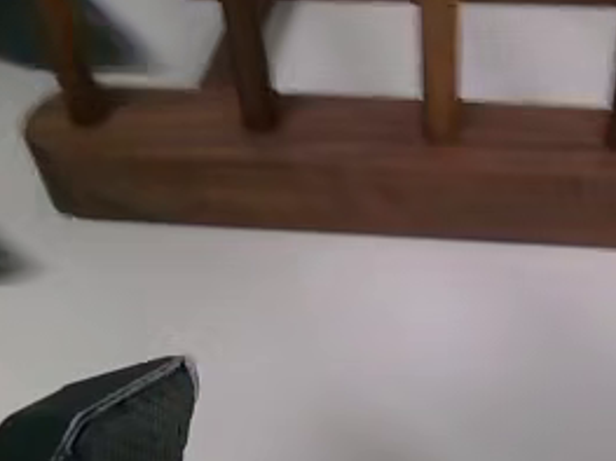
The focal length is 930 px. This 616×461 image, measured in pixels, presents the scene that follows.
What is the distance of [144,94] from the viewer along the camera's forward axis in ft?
0.726

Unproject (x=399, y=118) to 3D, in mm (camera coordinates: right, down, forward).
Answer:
(20, -23, 198)

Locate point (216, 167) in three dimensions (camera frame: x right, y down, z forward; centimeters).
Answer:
(-1.9, -1.3, 20.3)

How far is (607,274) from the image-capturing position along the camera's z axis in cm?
18.6

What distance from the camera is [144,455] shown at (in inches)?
3.42

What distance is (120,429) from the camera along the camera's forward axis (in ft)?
0.269

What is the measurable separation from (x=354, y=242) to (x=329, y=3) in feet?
0.335

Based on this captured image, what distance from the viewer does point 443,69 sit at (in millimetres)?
177

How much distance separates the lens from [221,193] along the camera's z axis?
207mm

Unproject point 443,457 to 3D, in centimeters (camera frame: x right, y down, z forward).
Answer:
(2.4, 4.0, 15.9)

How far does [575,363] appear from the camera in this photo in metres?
0.171

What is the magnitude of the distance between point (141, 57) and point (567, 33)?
118mm

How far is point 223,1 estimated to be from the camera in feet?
0.585

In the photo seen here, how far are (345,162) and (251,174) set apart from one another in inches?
0.84

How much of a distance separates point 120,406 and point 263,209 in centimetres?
12.4

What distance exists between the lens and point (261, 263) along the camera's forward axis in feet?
0.668
